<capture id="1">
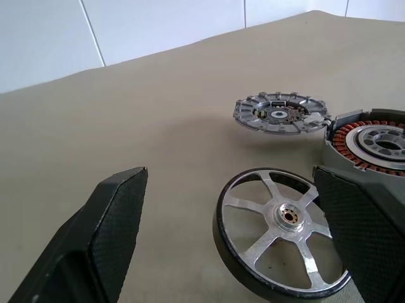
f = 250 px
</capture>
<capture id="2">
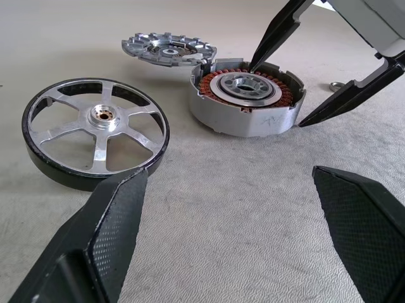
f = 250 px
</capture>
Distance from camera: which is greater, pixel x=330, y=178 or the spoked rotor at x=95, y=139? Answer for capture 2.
the spoked rotor at x=95, y=139
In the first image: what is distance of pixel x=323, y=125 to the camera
approximately 8.6 in
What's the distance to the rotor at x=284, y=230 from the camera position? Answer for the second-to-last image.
approximately 5.5 in
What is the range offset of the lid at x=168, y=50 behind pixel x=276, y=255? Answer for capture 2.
approximately 5.2 in
